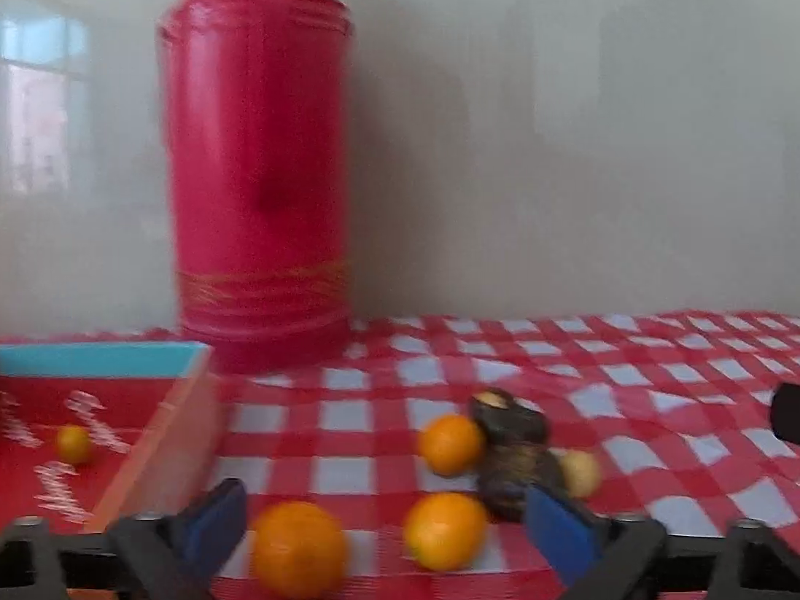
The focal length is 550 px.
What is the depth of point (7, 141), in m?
0.449
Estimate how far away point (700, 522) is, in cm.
22.5
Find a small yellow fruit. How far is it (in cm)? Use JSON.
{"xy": [445, 526], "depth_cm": 20.1}
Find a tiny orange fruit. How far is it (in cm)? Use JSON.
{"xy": [300, 542], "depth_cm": 18.5}
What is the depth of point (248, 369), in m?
0.388
